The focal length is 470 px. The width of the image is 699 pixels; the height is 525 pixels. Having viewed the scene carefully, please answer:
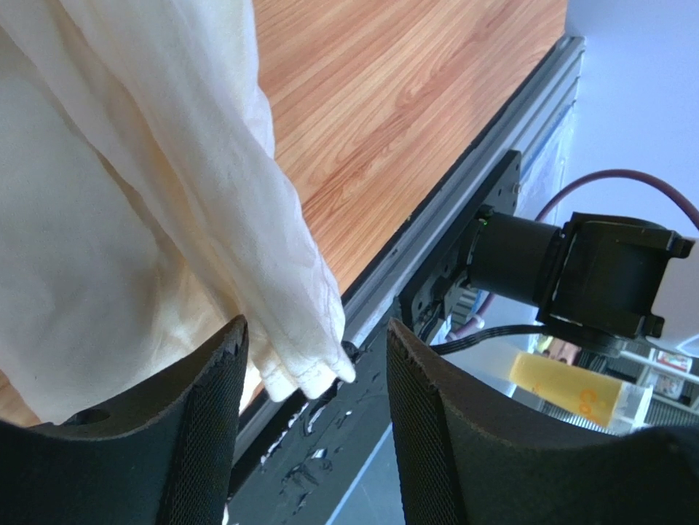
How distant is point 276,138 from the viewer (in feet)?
0.60

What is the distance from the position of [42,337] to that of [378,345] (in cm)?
22.1

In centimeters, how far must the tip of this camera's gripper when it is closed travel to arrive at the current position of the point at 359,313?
14.5

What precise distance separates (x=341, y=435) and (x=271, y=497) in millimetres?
64

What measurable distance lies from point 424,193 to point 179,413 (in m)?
0.26

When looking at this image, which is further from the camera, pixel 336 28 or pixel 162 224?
pixel 336 28

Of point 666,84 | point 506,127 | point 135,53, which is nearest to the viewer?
point 135,53

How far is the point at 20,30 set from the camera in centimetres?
9.8

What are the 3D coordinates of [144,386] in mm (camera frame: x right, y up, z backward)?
(-39, -24, -88)

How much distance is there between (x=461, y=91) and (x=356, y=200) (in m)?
0.12

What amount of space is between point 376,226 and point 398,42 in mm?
95

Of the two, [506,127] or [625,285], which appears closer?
[625,285]

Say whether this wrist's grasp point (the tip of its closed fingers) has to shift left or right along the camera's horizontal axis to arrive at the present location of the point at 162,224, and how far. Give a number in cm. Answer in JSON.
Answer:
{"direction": "left", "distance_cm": 4.5}

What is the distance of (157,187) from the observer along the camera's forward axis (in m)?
0.13

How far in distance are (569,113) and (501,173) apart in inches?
9.28

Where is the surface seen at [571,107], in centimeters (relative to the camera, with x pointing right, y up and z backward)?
(26.2, 18.3, -57.8)

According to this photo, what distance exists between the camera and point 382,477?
39.6cm

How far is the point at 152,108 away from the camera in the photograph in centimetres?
11.4

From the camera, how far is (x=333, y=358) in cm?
15.7

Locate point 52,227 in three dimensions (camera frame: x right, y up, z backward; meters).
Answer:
(-0.077, 0.009, -0.117)

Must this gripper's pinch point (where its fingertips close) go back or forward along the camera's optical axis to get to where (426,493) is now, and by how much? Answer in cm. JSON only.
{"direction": "back", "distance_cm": 5.8}

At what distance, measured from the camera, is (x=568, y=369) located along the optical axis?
742mm

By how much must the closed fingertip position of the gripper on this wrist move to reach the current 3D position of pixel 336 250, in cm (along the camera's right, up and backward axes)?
(0.3, 2.6, -9.4)

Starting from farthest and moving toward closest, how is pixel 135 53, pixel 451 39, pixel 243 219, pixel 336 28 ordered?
pixel 451 39
pixel 336 28
pixel 243 219
pixel 135 53

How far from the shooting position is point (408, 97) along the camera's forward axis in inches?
10.12

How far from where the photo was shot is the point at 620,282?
296 mm

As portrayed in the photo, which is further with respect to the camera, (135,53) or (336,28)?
(336,28)
